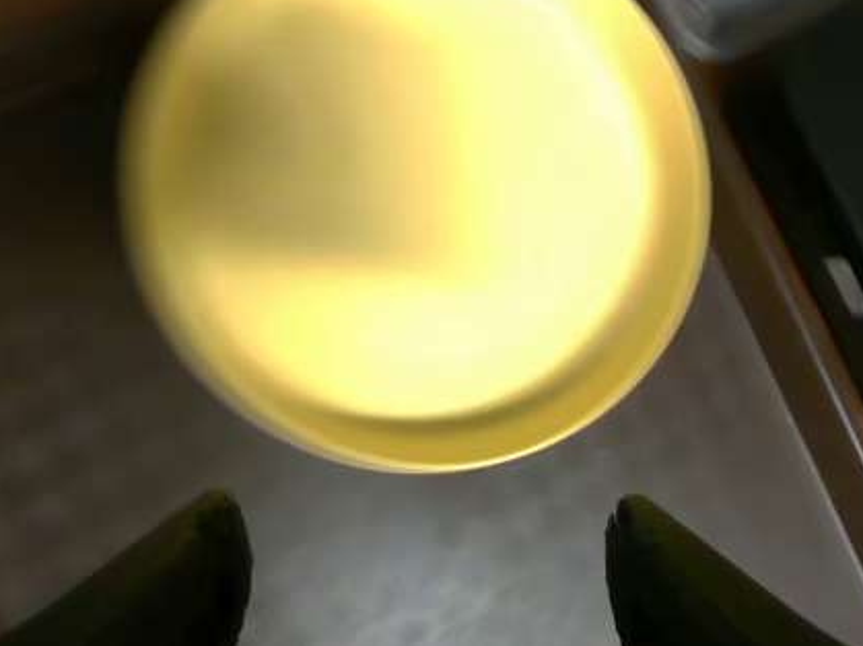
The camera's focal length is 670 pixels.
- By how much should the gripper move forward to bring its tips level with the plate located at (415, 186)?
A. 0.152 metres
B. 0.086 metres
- A
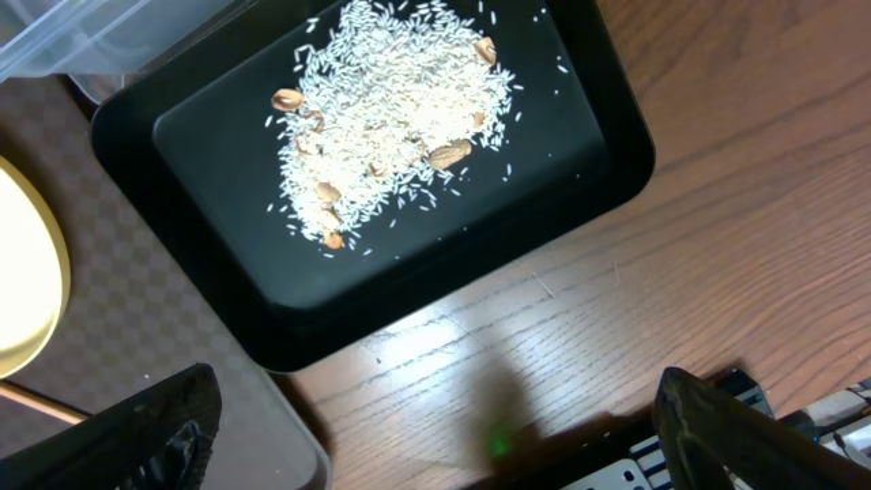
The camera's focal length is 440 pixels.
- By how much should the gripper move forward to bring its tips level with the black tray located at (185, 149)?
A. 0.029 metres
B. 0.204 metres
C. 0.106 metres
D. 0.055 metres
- B
